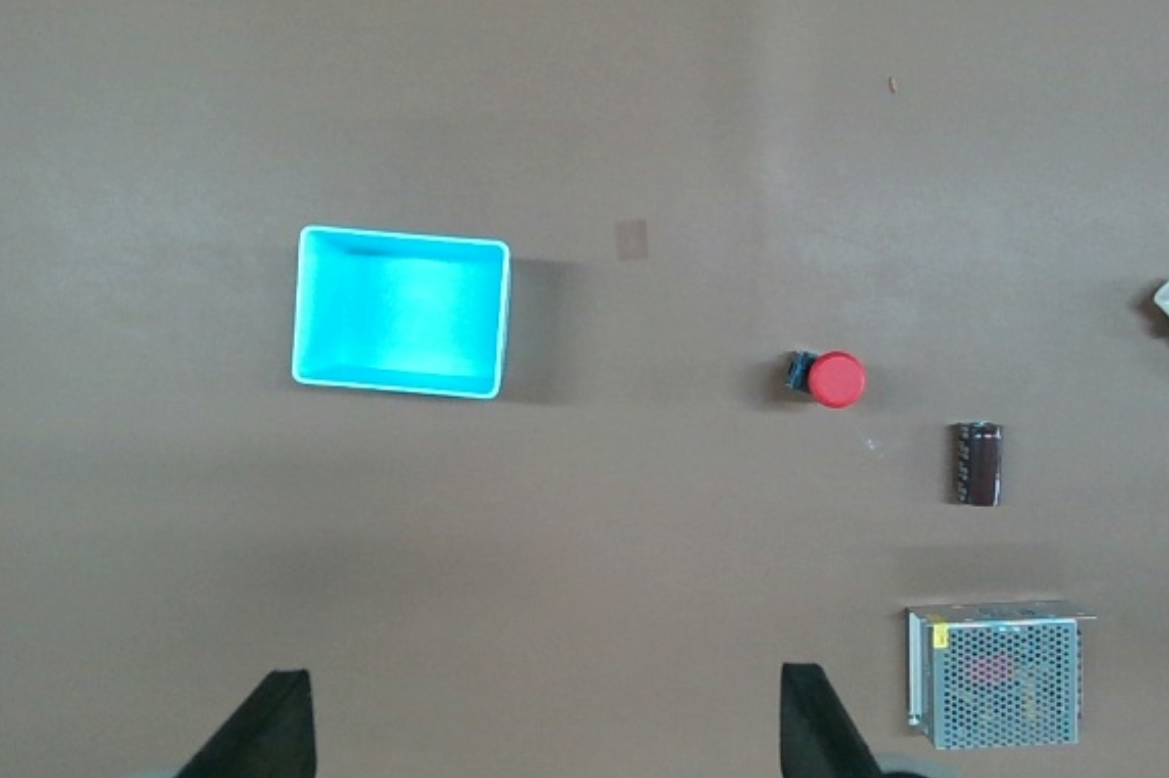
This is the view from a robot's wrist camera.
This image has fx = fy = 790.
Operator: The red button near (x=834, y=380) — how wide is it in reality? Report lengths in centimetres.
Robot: 3.6 centimetres
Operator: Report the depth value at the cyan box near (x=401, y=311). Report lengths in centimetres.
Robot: 60.9 centimetres
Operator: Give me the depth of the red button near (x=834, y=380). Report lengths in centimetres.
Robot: 53.3 centimetres
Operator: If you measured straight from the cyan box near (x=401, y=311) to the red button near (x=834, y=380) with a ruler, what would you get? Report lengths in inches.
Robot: 12.8 inches
